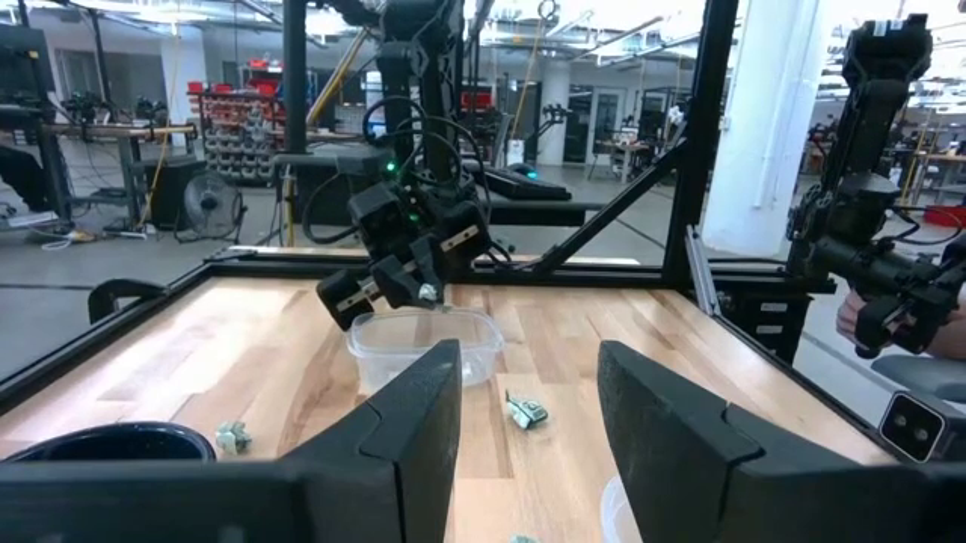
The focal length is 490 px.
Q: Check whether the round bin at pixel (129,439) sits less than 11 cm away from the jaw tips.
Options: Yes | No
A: No
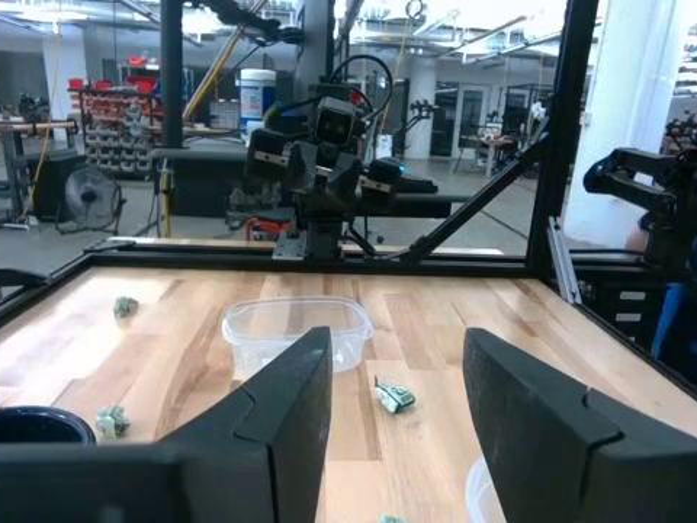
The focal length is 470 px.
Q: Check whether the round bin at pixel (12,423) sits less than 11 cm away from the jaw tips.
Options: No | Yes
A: No
